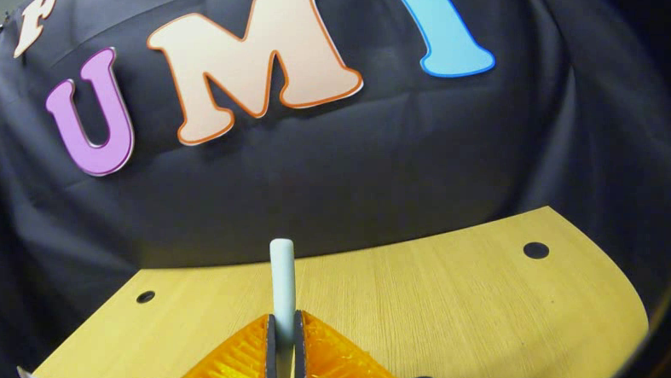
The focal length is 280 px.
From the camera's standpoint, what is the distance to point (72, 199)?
43.5cm

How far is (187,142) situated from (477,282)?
0.613m

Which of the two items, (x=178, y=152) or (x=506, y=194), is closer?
(x=178, y=152)

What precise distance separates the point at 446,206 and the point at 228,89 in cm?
51.4

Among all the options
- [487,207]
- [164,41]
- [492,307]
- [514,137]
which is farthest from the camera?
[487,207]

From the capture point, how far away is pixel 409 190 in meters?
0.546

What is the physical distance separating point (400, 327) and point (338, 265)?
0.746ft

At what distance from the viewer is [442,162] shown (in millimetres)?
522

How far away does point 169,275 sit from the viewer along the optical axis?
0.597 m

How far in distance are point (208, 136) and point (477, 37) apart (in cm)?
59.3

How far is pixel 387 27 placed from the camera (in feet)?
1.398

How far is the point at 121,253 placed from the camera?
20.77 inches

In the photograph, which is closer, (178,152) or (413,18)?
(413,18)

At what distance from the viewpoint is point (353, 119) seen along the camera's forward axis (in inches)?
19.09

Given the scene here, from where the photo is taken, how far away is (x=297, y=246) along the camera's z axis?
592 mm

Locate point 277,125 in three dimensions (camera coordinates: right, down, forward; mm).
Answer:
(-103, -134, 483)

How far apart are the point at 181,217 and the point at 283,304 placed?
20.45 inches

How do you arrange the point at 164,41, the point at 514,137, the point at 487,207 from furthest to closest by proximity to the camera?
1. the point at 487,207
2. the point at 514,137
3. the point at 164,41

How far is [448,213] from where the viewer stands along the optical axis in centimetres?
57.2

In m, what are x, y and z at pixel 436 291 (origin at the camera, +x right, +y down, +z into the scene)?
(0.181, 0.192, 0.418)

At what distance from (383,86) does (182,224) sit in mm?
540

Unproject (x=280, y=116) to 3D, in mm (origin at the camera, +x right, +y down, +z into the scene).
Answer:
(-97, -151, 477)

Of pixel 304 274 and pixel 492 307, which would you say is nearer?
pixel 492 307
